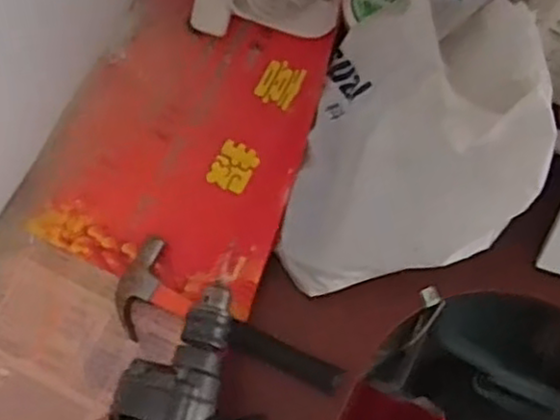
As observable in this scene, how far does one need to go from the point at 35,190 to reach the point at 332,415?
38.6cm

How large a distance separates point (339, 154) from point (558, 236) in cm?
23.0

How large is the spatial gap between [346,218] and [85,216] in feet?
0.937

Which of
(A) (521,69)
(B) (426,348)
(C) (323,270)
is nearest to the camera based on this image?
(A) (521,69)

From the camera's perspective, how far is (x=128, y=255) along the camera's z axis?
76.7cm

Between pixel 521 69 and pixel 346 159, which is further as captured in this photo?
pixel 346 159

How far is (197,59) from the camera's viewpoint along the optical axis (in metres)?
0.823

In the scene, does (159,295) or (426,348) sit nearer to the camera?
(159,295)

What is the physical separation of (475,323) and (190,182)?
624mm

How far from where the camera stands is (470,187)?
0.576 meters

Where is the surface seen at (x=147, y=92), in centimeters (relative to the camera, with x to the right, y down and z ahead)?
(-14.3, -12.7, 81.5)

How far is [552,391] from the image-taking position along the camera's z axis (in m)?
1.111

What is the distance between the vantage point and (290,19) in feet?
2.661

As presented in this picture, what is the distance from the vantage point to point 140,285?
0.726 metres

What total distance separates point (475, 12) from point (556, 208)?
0.664 feet

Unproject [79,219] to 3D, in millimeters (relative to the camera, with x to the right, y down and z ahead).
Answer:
(-208, 11, 773)

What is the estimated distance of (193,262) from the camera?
75.1cm

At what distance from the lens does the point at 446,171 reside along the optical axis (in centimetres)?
57.4

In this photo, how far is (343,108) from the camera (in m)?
0.724

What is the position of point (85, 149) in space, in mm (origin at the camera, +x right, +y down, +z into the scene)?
(-206, -63, 795)

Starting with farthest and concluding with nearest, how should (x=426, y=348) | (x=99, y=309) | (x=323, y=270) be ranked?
(x=426, y=348) > (x=99, y=309) > (x=323, y=270)

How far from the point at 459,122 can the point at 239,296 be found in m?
0.287

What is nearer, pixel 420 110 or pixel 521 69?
pixel 521 69
